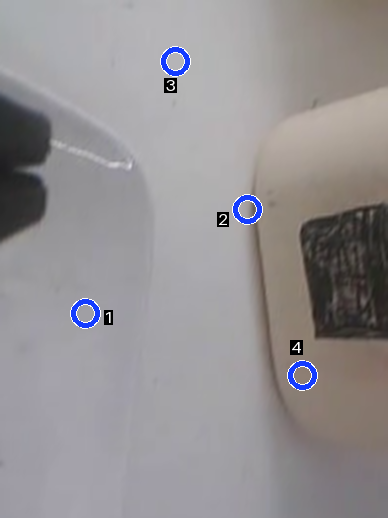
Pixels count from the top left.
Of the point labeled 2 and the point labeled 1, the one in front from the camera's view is the point labeled 1.
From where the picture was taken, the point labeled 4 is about 447 millimetres away.
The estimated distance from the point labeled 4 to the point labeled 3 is 154 millimetres.
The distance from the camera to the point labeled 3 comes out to 438 millimetres.
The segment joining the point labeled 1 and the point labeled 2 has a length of 121 millimetres.
